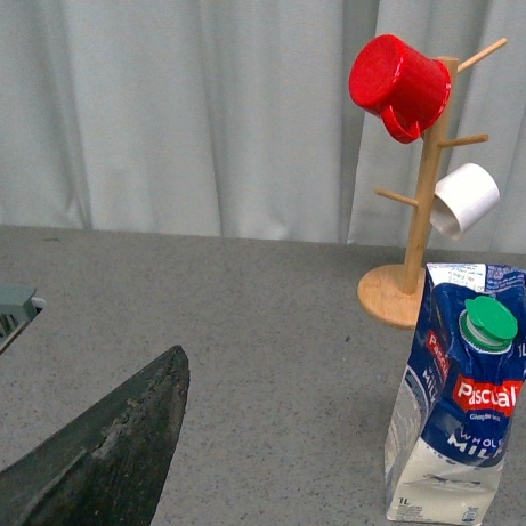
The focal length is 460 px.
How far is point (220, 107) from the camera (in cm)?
61.2
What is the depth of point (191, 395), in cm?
44.1
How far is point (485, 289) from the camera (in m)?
0.275
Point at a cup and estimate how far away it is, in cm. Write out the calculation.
Pixel: (397, 85)
Opposite edges: (361, 50), (437, 117)
Span in the image = √((437 - 361)² + (117 - 50)²) = 101 px
Real span ≈ 9.1 cm
Depth = focal length × real span / span in the image = 460 × 9.1 / 101 = 41.4 cm
